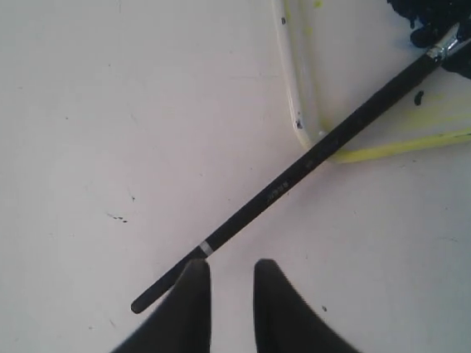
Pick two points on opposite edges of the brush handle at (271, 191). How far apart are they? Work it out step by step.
Physical size: about 24.4 cm
Edge pixels: (131, 307), (434, 58)
Apparent size = sqrt((434 - 131)^2 + (307 - 58)^2) = 392 px
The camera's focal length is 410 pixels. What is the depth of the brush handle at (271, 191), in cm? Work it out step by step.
Depth = focal length * physical size / apparent size = 410 * 24.4 / 392 = 25.5 cm
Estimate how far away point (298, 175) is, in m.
0.25
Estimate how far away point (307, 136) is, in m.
0.26
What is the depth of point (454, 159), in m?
0.27
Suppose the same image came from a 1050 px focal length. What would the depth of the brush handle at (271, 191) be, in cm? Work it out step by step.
Depth = focal length * physical size / apparent size = 1050 * 24.4 / 392 = 65.4 cm
